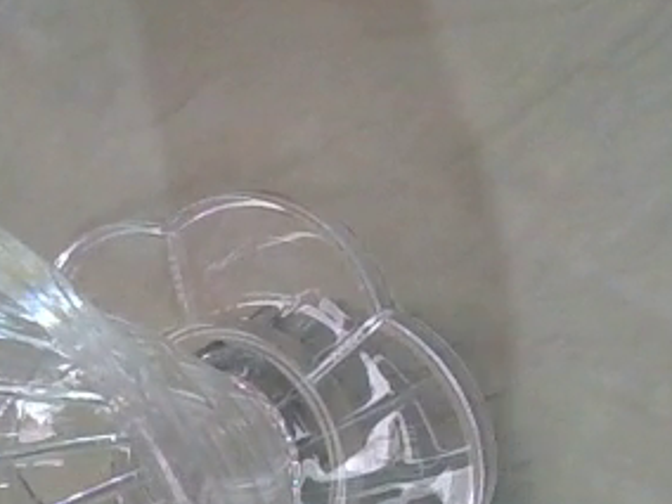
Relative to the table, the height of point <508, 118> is 0mm.
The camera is 273mm above the table.
